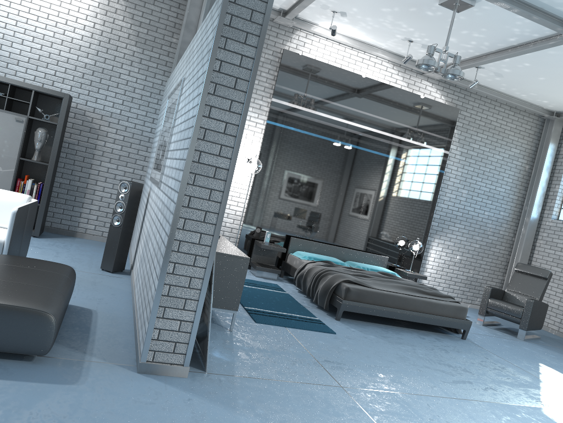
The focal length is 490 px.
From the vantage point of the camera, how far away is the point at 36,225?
636 centimetres

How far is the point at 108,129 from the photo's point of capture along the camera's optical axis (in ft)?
23.2

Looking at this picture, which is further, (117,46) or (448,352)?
(117,46)

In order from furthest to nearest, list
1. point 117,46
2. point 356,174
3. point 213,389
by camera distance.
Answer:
1. point 356,174
2. point 117,46
3. point 213,389

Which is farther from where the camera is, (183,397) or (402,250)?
(402,250)

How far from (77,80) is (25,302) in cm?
486

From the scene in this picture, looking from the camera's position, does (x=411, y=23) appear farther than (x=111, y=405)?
Yes

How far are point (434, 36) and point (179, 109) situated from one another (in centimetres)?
442

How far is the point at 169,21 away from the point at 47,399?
5.99 metres

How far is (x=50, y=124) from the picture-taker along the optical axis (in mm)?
6623

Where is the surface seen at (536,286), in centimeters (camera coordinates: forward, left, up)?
(786, -411, -120)

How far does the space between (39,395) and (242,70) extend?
217 cm

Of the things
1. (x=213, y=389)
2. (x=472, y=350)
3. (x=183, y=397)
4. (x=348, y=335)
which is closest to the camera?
(x=183, y=397)

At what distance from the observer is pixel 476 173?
912 centimetres

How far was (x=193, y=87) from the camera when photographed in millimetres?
3549

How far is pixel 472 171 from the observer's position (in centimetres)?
909

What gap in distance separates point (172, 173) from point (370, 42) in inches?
211

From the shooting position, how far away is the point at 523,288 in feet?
26.1

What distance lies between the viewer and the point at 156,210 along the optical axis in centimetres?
425

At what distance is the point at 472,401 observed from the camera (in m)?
4.02

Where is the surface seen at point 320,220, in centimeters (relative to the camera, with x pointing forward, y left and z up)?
(808, -64, -15)

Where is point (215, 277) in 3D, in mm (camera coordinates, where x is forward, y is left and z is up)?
(4266, 580, -580)

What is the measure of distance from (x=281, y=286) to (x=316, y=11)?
13.2 feet
